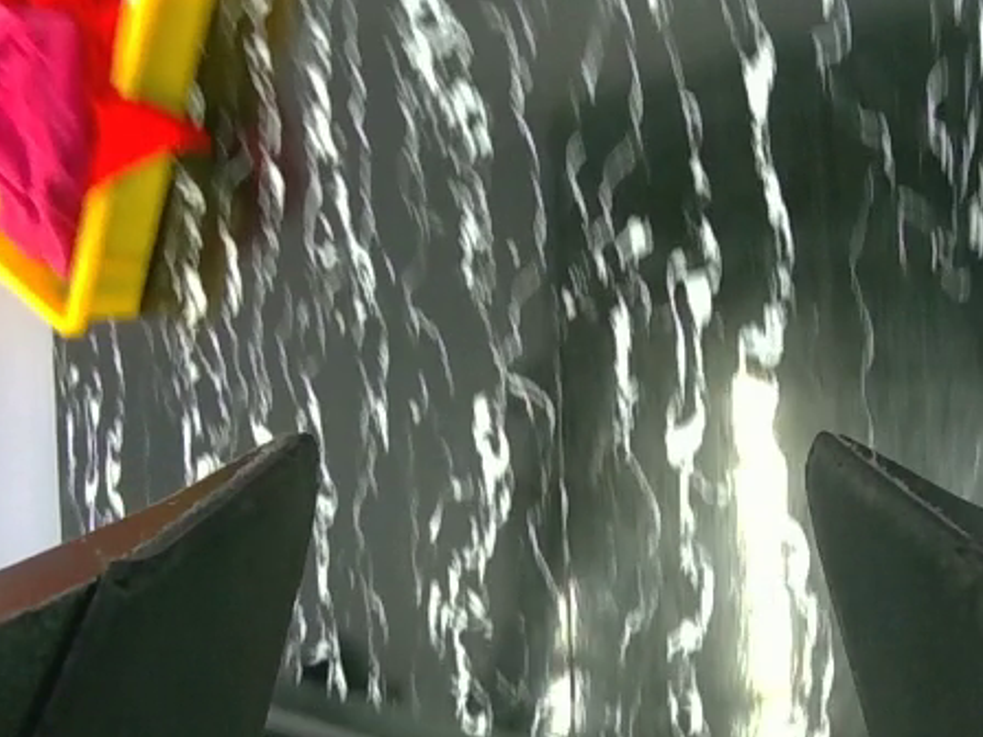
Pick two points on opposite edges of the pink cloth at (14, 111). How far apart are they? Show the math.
Physical size ≈ 19.5 cm
Edges: (2, 5), (32, 255)
Size in the image = √((32 − 2)² + (255 − 5)²) = 252 px
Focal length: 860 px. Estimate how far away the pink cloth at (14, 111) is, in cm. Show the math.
Depth = focal length × physical size ÷ size in the image = 860 × 19.5 ÷ 252 = 66.5 cm
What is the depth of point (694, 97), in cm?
44.0
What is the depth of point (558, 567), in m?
0.492
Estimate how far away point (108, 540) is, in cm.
9.6
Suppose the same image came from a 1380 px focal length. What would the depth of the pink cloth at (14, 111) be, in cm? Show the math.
Depth = focal length × physical size ÷ size in the image = 1380 × 19.5 ÷ 252 = 106.8 cm
